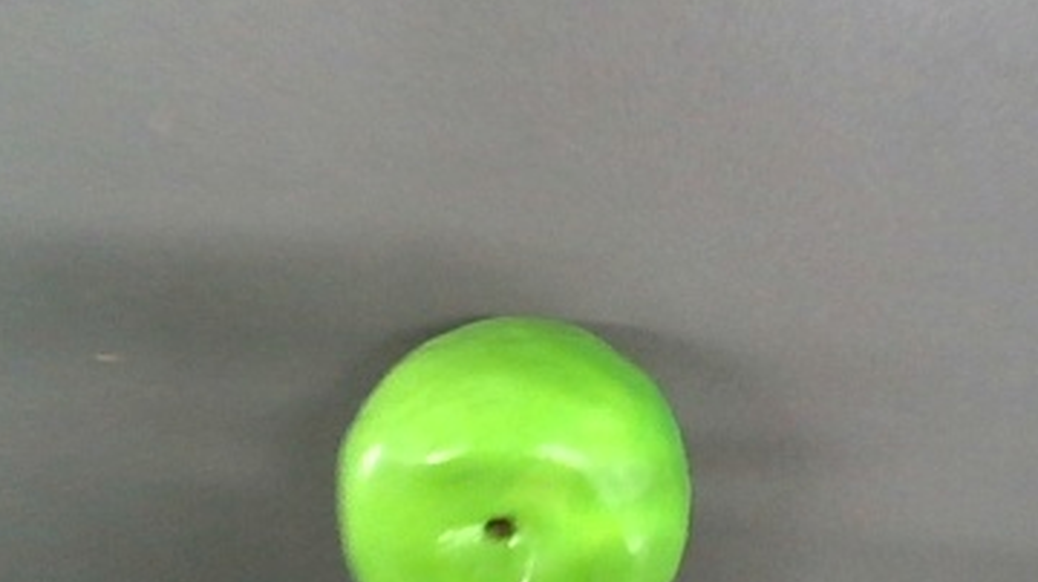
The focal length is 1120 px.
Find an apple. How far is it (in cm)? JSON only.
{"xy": [511, 465], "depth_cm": 21.7}
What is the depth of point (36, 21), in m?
0.27
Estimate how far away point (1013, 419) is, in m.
0.29
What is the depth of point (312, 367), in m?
0.29
